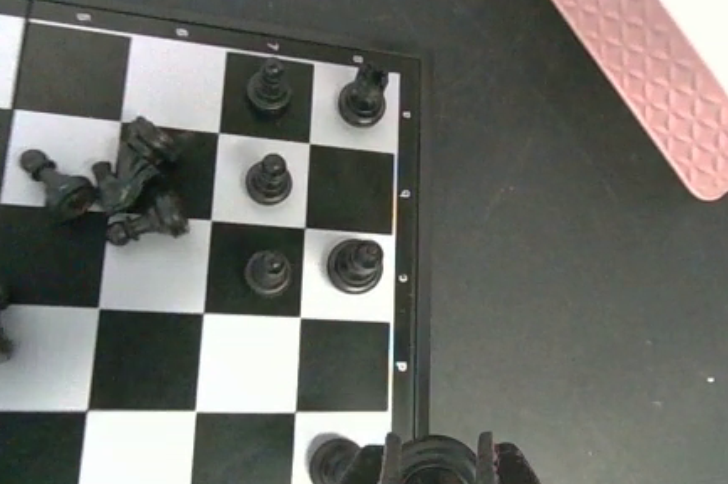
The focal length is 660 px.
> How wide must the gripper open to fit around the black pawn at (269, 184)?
Approx. 16 mm
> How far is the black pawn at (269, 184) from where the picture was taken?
Approx. 219 mm
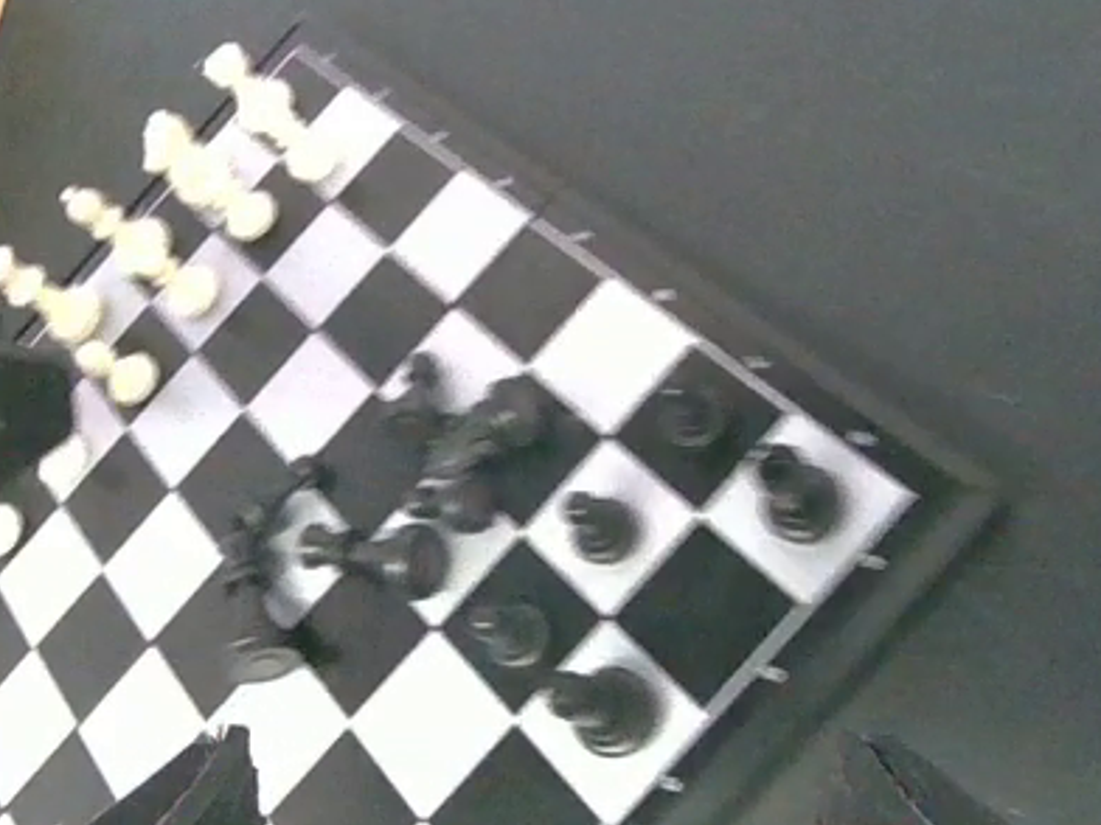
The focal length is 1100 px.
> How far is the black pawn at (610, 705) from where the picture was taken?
Approx. 234 mm
